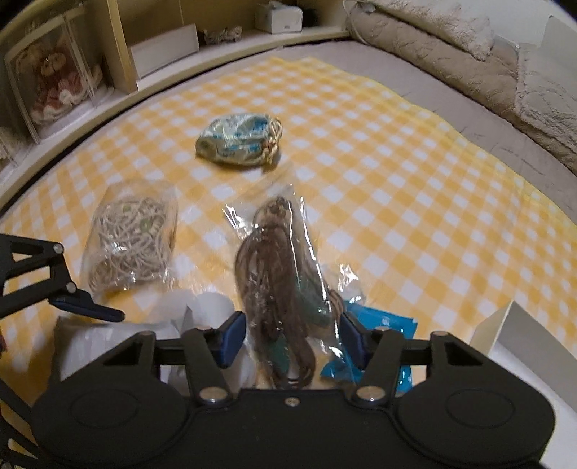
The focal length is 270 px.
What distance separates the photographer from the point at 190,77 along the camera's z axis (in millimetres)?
409

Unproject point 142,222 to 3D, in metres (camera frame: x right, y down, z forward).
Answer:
(-0.125, -0.023, 0.192)

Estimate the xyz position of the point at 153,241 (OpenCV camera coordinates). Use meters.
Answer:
(-0.112, -0.007, 0.190)

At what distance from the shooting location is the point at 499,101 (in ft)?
1.431

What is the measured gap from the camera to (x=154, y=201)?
211 mm

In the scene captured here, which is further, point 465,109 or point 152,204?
point 465,109

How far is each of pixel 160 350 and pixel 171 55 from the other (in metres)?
0.600

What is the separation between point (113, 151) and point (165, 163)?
0.102 metres

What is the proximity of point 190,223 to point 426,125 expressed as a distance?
382mm

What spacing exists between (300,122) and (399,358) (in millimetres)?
339

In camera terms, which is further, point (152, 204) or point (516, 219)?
point (516, 219)

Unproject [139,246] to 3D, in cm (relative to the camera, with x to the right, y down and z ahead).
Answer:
(-12.1, -0.3, 18.4)

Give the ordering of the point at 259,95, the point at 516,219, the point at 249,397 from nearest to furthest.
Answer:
the point at 249,397 < the point at 516,219 < the point at 259,95

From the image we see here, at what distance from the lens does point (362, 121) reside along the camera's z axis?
1.153 ft

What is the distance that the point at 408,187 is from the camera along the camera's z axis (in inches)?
11.32

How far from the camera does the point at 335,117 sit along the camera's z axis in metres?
0.351

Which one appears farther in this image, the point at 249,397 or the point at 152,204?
the point at 152,204

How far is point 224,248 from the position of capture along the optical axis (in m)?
0.224

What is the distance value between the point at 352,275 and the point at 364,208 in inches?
3.14

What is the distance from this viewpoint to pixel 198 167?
0.272 metres

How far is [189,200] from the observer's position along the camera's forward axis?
0.248m

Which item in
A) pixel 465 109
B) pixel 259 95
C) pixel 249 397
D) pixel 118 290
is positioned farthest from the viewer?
pixel 465 109

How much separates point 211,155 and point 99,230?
0.145m
